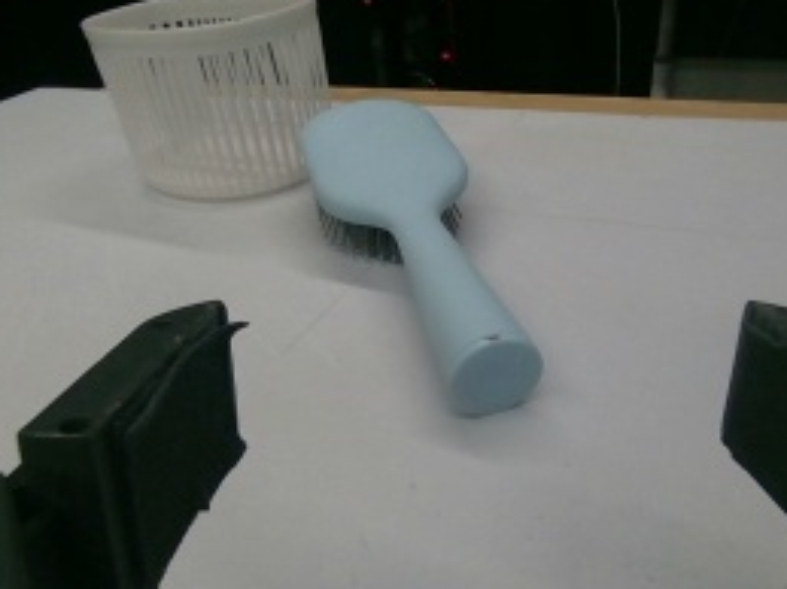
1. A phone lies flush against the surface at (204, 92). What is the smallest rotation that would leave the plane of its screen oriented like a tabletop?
About 88 degrees
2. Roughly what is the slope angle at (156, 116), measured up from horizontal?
About 88 degrees
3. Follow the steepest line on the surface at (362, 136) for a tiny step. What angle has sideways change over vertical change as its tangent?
About 82 degrees
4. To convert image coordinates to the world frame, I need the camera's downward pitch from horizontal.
About 33 degrees
